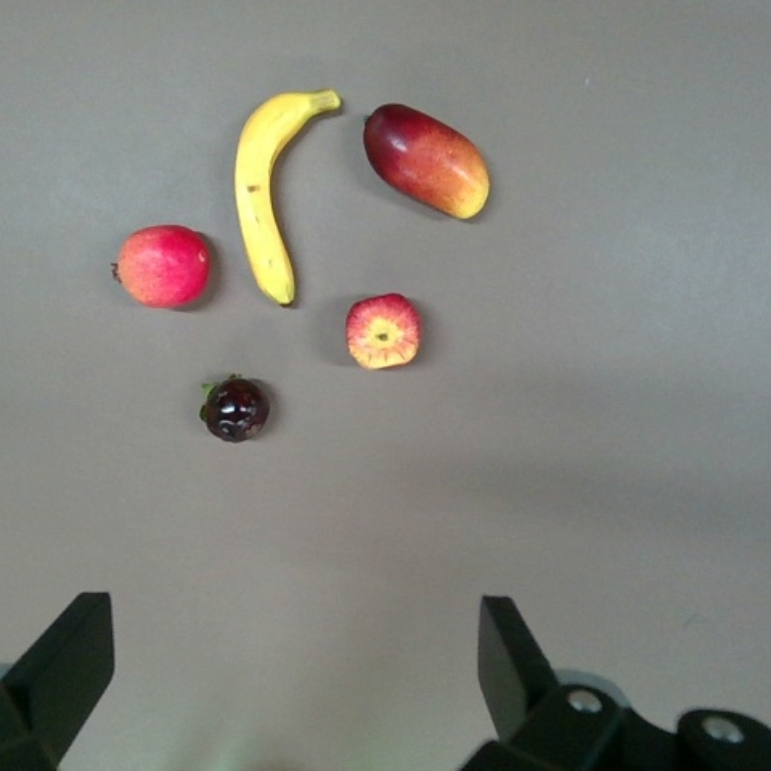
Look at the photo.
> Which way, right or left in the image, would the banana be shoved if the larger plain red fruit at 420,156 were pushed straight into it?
left
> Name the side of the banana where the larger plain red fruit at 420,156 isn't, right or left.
left
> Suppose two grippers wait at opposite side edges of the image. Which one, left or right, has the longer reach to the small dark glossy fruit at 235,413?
right
